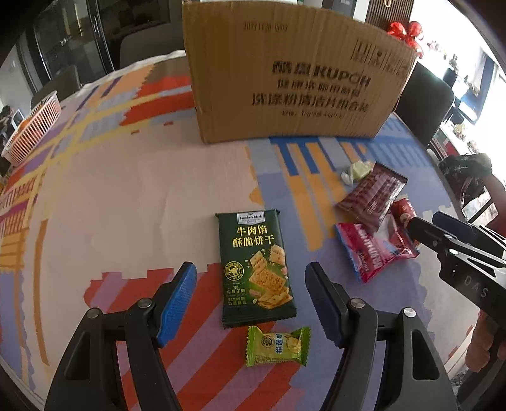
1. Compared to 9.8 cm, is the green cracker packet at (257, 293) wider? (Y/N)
N
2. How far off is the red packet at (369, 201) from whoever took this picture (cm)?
16.1 cm
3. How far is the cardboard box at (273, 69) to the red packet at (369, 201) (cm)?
14.8 cm
